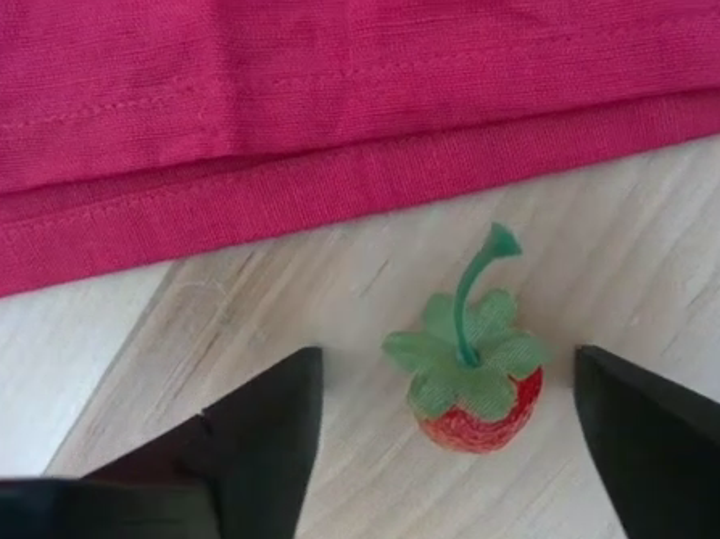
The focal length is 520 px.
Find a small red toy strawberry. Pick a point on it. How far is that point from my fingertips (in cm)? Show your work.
Where the fingertips would meet: pixel (453, 374), depth ~ 11.0 cm
Small red toy strawberry: pixel (471, 357), depth ~ 9.2 cm
Ahead = object depth - fingertip depth = 9.2 - 11.0 = -1.8 cm
Right of the fingertips ~ 0.2 cm
Down from the fingertips ~ -0.6 cm
Total distance = sqrt(ahead**2 + right**2 + down**2) = sqrt((-1.8)**2 + 0.2**2 + (-0.6)**2) = 1.9 cm
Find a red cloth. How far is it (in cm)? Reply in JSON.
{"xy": [137, 126], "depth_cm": 9.4}
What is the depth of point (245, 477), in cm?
6.7
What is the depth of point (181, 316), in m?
0.106
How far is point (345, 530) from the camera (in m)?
0.117
